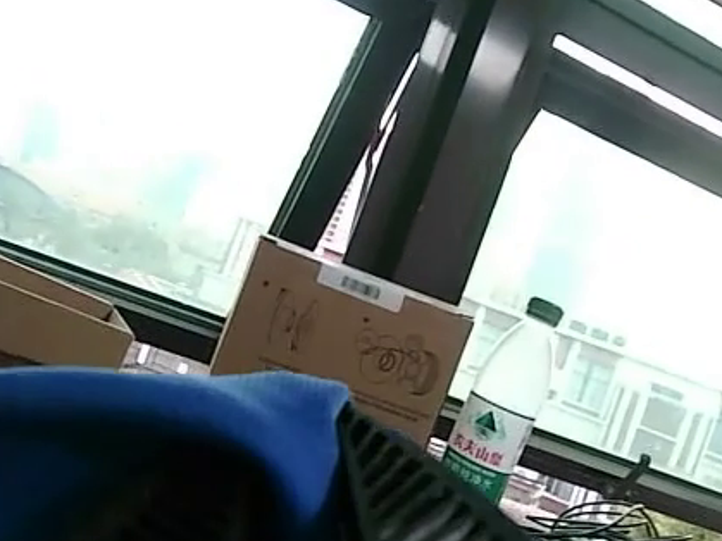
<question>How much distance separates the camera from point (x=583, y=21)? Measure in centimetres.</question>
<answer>Somewhere near 73.5 centimetres.</answer>
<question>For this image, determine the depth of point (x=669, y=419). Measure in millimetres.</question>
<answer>Point (x=669, y=419) sits about 927 millimetres away.</answer>
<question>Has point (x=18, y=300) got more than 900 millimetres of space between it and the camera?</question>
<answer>nope</answer>
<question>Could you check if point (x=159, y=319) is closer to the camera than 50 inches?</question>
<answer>yep</answer>
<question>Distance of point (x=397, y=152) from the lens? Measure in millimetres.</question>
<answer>Close to 681 millimetres.</answer>
